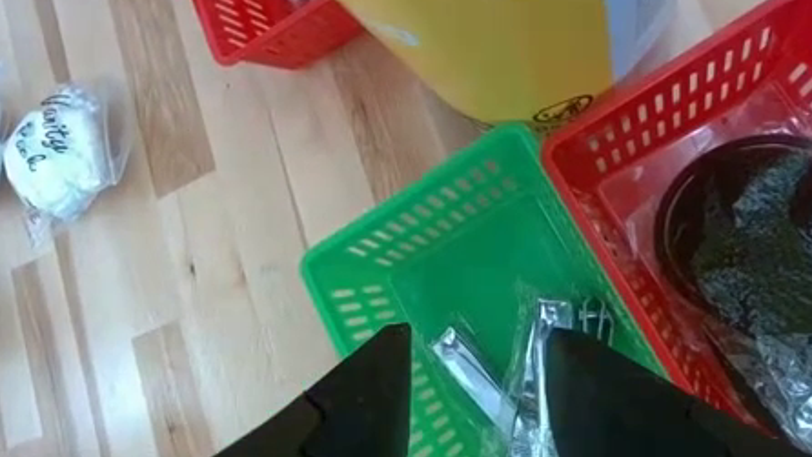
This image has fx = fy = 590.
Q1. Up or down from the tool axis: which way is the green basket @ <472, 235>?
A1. down

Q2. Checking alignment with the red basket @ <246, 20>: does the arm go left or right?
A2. left

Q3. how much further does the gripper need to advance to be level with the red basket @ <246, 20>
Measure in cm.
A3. 23.0

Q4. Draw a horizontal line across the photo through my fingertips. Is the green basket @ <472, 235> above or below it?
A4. above

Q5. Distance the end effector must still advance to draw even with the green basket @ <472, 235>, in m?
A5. 0.173

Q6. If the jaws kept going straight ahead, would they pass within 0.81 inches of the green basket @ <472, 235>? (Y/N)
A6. N

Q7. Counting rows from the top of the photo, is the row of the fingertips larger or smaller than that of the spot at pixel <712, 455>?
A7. smaller

